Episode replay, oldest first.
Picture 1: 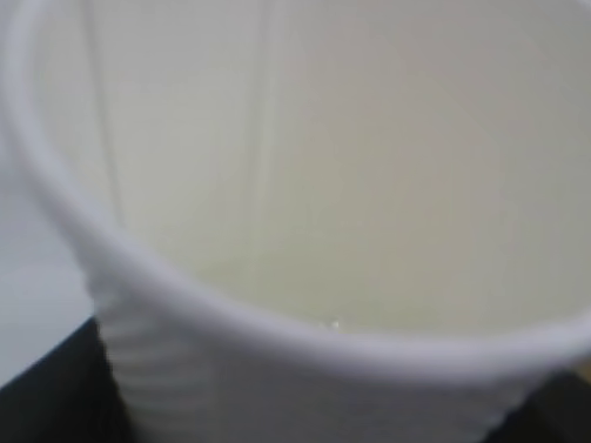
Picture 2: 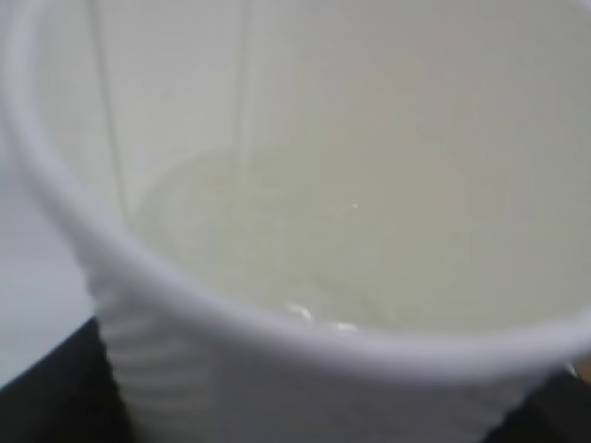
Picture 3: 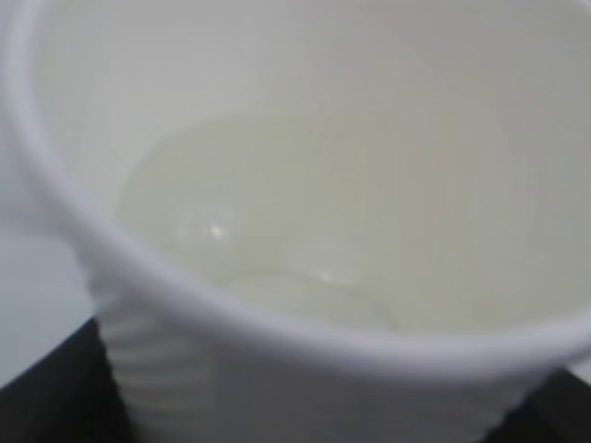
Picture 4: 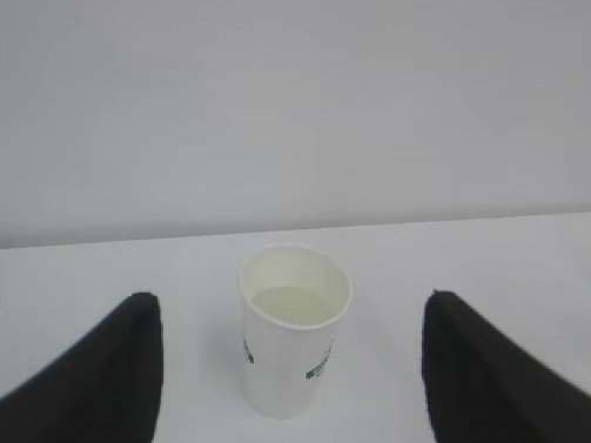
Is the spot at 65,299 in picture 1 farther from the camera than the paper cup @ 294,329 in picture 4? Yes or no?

No.

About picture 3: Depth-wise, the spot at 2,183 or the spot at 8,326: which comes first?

spot at 8,326

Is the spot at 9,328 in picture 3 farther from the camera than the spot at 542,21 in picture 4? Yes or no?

No.

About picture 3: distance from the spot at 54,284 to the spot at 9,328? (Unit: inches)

1.0

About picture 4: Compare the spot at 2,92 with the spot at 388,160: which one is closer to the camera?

spot at 2,92

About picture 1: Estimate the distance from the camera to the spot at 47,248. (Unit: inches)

10.3

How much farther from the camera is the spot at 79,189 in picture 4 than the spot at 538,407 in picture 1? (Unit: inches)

20.8

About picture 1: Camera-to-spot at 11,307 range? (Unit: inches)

9.2

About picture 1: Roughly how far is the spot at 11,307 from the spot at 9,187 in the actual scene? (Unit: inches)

3.3

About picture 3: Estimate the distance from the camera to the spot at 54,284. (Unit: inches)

9.3

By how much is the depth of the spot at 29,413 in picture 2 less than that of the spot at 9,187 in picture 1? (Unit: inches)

8.6

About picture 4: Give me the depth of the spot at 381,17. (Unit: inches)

21.8

